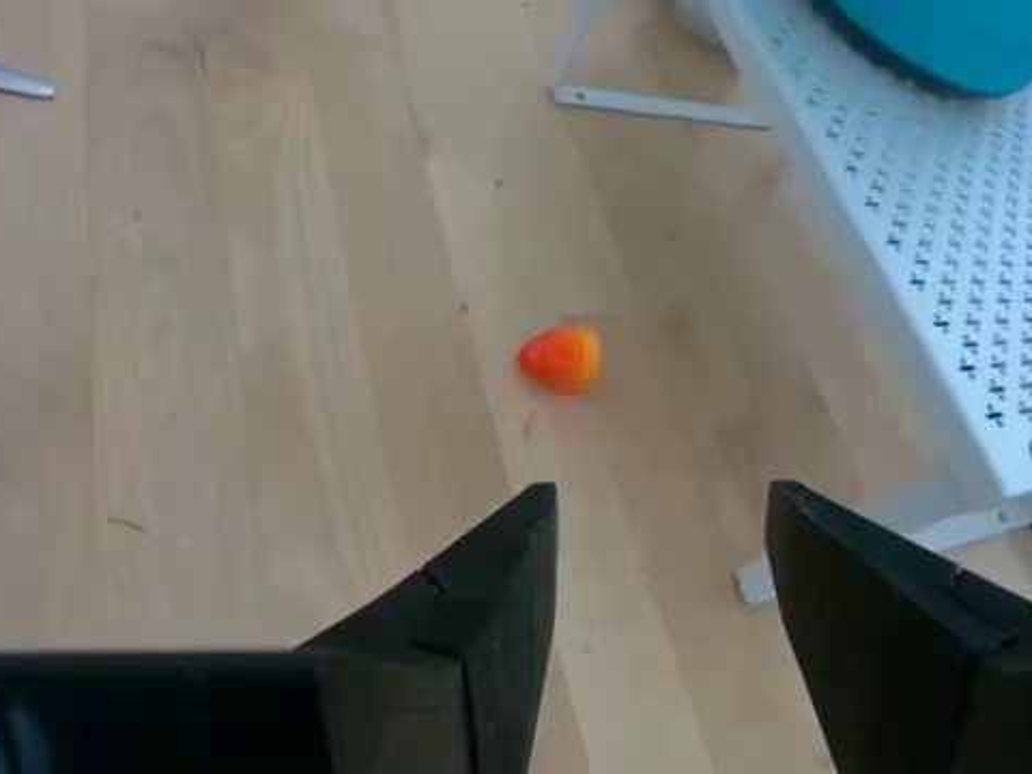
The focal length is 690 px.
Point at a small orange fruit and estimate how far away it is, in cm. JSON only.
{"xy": [562, 357], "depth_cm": 29.8}
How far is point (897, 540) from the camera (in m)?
0.083
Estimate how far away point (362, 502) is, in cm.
25.5
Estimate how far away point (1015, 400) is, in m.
0.209
